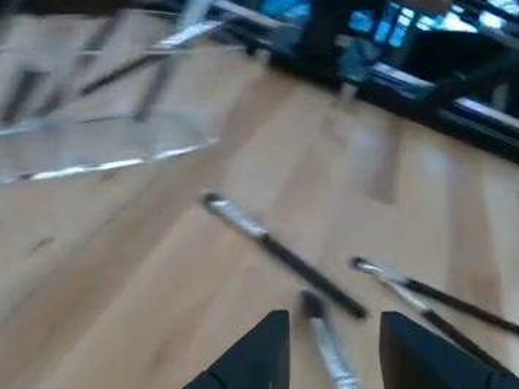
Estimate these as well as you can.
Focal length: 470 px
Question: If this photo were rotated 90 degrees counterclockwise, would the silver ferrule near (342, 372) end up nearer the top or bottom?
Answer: Top.

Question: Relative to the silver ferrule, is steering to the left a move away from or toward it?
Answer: Away from.

